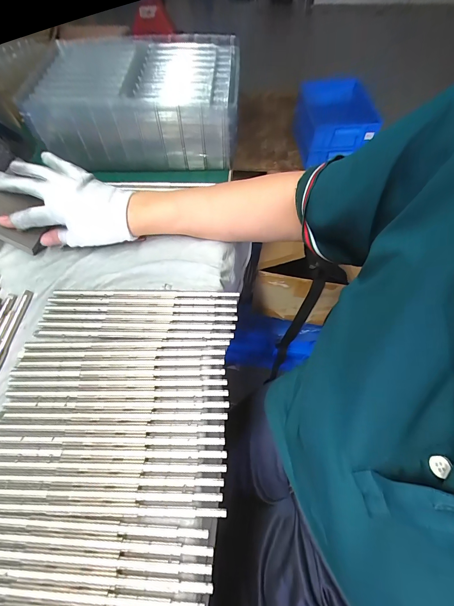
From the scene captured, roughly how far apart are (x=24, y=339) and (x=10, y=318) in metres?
0.040

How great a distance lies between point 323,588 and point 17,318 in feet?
1.466

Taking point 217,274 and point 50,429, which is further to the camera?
point 217,274

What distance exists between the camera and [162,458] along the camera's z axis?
0.250 m

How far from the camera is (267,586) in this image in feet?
1.131

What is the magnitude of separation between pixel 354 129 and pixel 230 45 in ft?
3.436

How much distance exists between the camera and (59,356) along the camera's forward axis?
303mm

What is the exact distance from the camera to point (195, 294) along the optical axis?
0.330 metres

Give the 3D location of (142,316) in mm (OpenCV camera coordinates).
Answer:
(-92, 15, 321)

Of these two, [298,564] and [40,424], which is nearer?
[40,424]

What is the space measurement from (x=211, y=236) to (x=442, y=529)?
31.9cm

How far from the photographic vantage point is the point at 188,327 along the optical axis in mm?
311

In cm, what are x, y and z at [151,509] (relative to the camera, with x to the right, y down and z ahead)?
(-5.9, 16.3, 23.2)

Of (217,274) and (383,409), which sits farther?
(217,274)

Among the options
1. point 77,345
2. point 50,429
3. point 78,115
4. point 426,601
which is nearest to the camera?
point 426,601

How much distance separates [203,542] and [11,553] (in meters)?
0.146

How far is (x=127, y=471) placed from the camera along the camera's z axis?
246 millimetres

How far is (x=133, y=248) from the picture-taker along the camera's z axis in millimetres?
372

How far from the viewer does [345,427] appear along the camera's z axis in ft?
0.671

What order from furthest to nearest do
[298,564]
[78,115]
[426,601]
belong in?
[78,115]
[298,564]
[426,601]

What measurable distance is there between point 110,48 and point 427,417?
23.77 inches

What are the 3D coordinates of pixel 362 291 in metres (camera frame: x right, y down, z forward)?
(0.103, -0.009, 0.222)

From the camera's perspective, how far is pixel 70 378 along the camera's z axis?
0.949 ft
